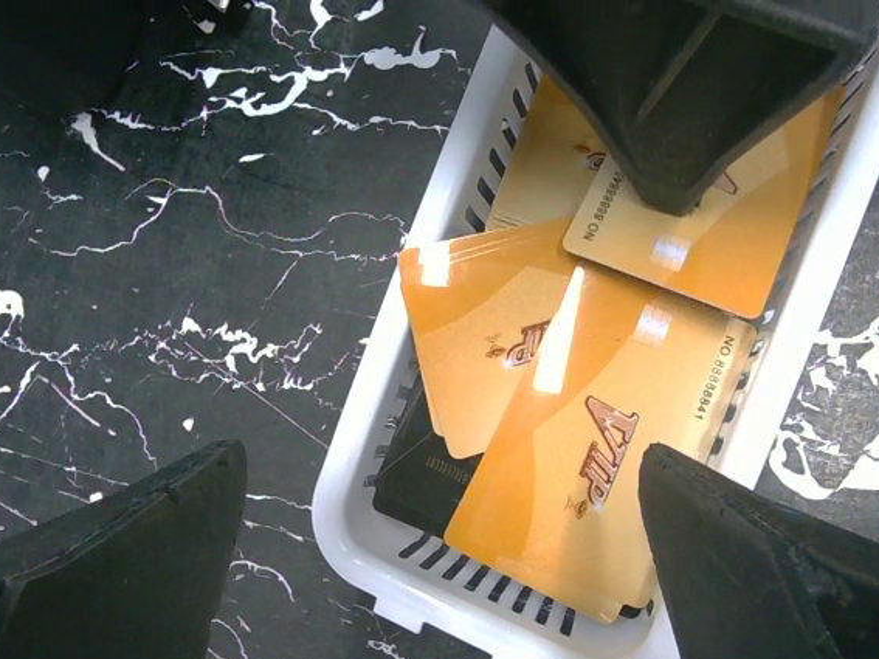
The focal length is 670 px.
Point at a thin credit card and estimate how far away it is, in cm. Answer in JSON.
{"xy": [628, 383], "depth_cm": 18.7}
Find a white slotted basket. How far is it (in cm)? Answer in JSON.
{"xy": [431, 588], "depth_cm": 18.5}
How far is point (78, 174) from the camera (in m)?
0.270
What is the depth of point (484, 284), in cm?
18.7
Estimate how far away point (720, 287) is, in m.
0.182
